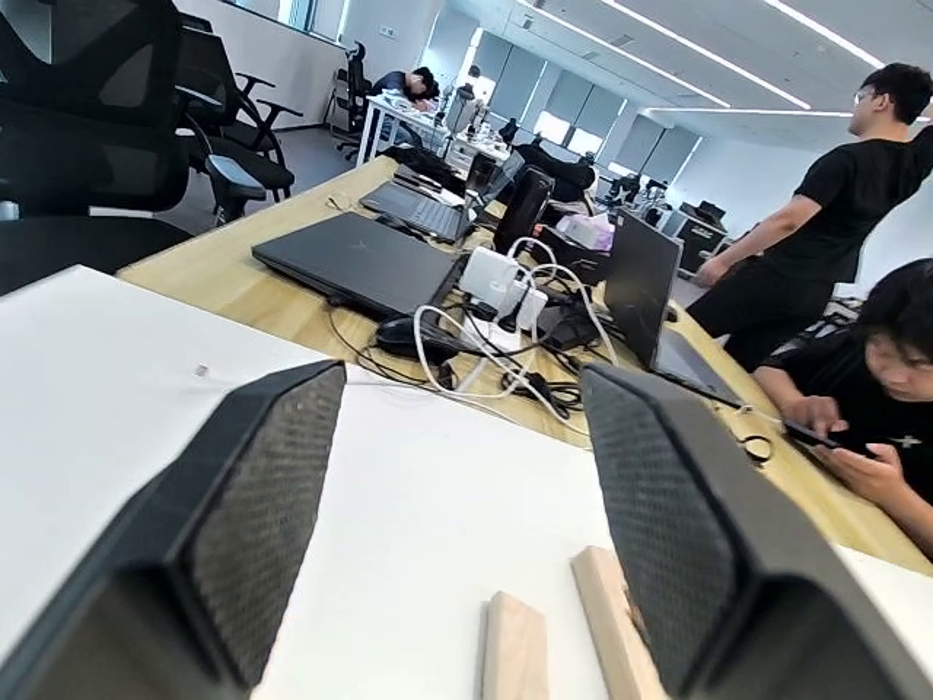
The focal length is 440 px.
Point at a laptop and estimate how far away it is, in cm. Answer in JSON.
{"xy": [357, 254], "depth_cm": 69.6}
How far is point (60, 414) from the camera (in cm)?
29.5
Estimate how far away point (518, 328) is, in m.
0.69
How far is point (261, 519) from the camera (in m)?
0.07
